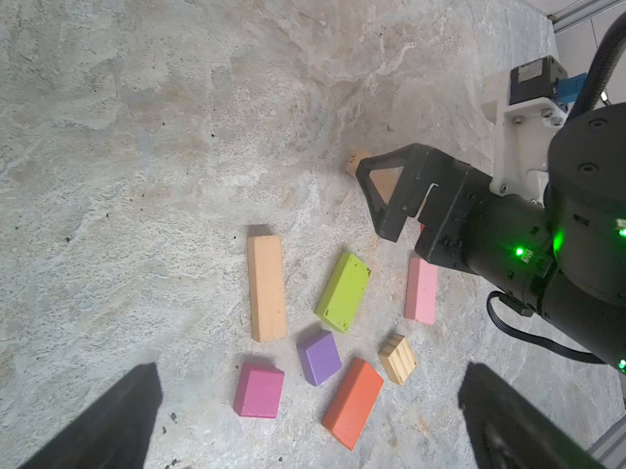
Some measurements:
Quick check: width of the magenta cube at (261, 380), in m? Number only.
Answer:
0.033
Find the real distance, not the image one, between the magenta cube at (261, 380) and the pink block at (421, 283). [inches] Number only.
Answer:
7.6
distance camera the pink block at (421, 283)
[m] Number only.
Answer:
0.364
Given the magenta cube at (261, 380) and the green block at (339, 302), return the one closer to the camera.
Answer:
magenta cube
